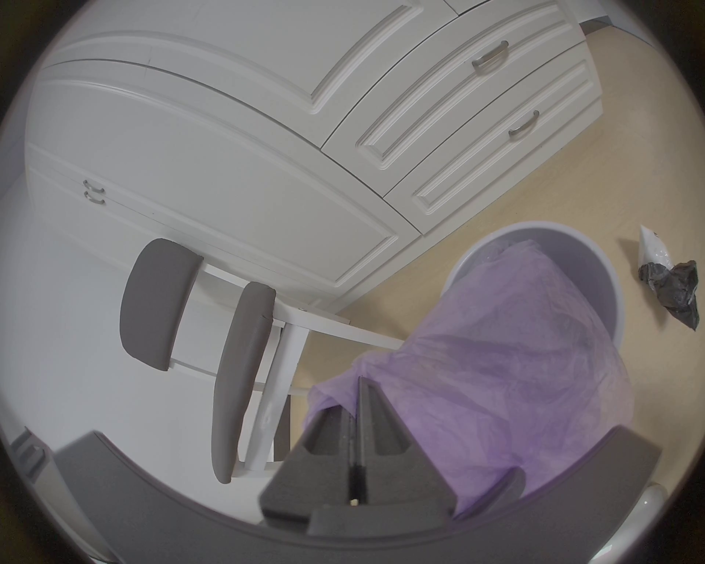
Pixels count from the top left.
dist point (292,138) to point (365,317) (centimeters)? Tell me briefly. Looks like 61.6 centimetres.
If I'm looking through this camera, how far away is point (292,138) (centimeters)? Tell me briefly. Around 31.2 centimetres.
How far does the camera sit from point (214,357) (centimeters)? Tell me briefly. About 61.4 centimetres.
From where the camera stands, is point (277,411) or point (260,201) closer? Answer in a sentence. Point (277,411) is closest.
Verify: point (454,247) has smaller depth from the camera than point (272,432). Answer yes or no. No
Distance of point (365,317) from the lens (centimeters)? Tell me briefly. Close to 73.3 centimetres.
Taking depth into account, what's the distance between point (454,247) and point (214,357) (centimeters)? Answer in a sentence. My estimate is 93.9 centimetres.
